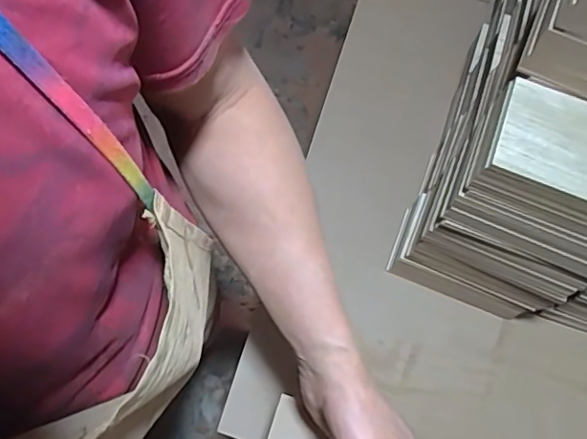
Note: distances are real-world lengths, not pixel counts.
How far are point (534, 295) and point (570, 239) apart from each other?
5.21 inches

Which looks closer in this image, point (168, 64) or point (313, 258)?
point (168, 64)

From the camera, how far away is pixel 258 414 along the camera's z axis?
0.637m

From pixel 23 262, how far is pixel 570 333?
2.306 feet

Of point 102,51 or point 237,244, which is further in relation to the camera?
point 237,244

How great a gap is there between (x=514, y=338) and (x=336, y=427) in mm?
399

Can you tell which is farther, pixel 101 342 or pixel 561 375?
pixel 561 375

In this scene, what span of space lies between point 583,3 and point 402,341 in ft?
1.409

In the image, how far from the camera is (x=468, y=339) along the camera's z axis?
71.2 cm

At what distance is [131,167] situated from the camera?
0.823 feet

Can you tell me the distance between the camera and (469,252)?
60.5 centimetres

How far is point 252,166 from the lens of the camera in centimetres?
39.3

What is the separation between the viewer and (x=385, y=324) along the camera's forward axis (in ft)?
2.337

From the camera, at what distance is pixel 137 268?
326 mm

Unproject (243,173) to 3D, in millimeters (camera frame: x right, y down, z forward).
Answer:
(-37, -33, 394)

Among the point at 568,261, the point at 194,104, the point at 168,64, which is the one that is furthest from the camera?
the point at 568,261

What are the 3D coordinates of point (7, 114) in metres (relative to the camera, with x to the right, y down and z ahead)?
(-0.096, -0.035, 0.179)

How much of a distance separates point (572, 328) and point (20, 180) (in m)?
0.721

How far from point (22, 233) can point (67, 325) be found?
0.072 meters

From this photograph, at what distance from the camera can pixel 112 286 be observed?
0.963ft

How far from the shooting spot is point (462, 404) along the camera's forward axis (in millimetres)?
683

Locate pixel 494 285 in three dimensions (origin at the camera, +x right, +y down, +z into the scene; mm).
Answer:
(231, 76, 653)

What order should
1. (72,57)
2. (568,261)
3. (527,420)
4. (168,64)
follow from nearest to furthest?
1. (72,57)
2. (168,64)
3. (568,261)
4. (527,420)
